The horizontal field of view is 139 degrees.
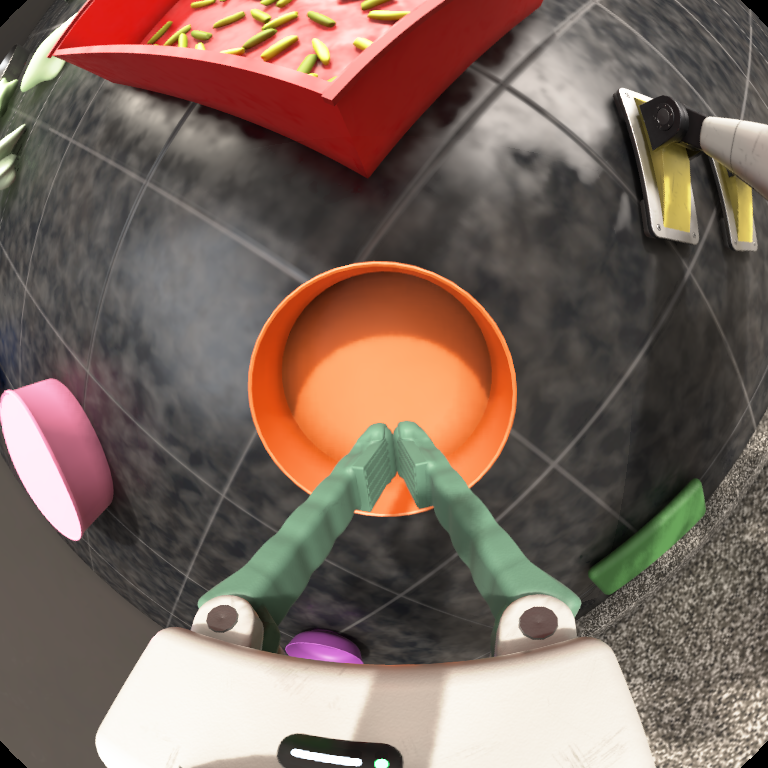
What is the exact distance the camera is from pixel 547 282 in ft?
1.04

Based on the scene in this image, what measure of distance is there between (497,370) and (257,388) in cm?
25.2

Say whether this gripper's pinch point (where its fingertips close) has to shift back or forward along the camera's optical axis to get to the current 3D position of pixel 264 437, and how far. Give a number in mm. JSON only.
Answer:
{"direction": "forward", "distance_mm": 138}

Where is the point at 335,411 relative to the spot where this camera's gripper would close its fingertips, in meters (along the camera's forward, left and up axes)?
(0.209, 0.066, 0.002)

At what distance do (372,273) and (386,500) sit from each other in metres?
0.26

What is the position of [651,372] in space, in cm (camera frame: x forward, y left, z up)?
(33.5, -37.8, 1.6)

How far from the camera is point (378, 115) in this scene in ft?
0.66

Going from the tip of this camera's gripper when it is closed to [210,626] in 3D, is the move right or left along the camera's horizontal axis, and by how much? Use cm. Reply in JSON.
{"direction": "left", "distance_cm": 5.0}

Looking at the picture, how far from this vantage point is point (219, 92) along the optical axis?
0.20 meters

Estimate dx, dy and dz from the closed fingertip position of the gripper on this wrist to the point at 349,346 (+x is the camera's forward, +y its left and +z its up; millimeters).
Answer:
(183, 46, 78)

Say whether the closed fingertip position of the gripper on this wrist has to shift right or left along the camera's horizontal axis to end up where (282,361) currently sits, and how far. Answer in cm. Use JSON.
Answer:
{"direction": "left", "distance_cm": 12.9}

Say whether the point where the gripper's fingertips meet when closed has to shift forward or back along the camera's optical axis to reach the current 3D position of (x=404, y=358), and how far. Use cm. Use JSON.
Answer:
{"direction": "forward", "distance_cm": 18.2}

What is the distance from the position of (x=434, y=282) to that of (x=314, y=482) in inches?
10.01

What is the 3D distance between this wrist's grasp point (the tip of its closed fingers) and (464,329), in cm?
21.0

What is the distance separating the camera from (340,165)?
0.30m

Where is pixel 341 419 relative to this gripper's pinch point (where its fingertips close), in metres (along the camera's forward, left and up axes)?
(0.211, 0.059, -0.009)

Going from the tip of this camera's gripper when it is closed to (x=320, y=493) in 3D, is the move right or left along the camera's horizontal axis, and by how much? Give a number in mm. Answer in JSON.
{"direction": "left", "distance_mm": 31}

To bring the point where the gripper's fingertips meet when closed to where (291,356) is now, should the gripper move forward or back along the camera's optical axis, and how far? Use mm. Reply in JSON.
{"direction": "forward", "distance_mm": 192}

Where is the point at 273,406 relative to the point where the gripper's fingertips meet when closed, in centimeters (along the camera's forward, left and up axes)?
(17.3, 13.3, 0.9)

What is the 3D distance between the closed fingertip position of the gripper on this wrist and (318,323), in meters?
0.22
